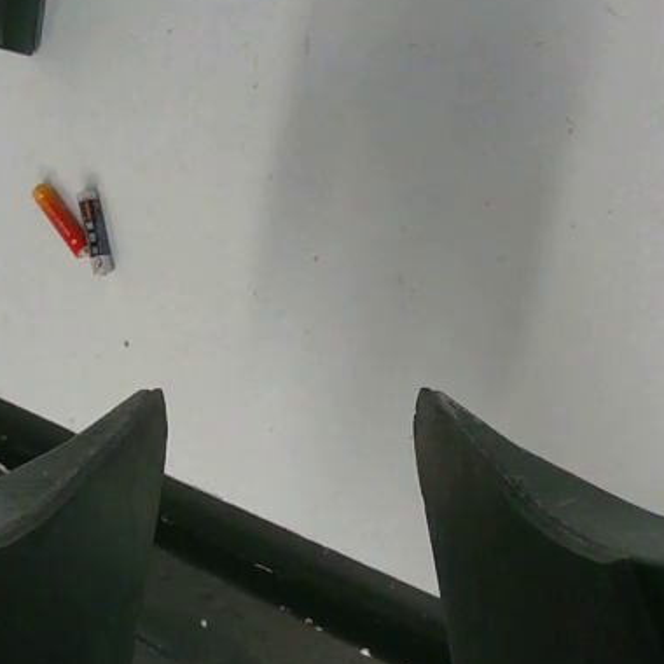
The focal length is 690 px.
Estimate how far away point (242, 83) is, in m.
0.31
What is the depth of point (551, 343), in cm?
27.4
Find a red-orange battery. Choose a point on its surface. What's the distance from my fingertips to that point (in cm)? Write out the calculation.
Where the fingertips would meet: at (288, 406), depth ≈ 14.9 cm
Red-orange battery: at (48, 200), depth ≈ 35.1 cm
Forward = object depth - fingertip depth = 35.1 - 14.9 = 20.2 cm
Right of the fingertips ≈ -12.5 cm
Down from the fingertips ≈ -8.3 cm
Straight-line distance = √(forward² + right² + down²) = √(20.2² + (-12.5)² + (-8.3)²) = 25.2 cm
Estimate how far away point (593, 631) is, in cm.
6.1
